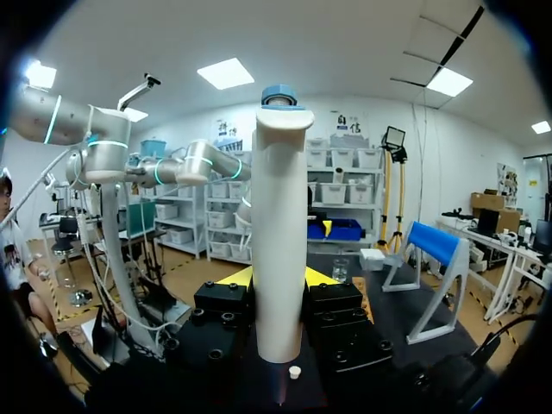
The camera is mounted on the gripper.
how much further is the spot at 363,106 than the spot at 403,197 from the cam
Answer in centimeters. 42 cm
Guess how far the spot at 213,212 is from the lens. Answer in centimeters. 244 cm
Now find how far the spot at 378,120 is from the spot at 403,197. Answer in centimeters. 124 cm
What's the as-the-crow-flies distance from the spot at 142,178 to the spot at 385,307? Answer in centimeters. 114 cm
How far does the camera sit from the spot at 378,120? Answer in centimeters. 228 cm
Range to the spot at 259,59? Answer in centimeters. 167 cm
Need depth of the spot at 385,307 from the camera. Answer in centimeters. 44 cm
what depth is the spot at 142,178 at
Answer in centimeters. 70 cm
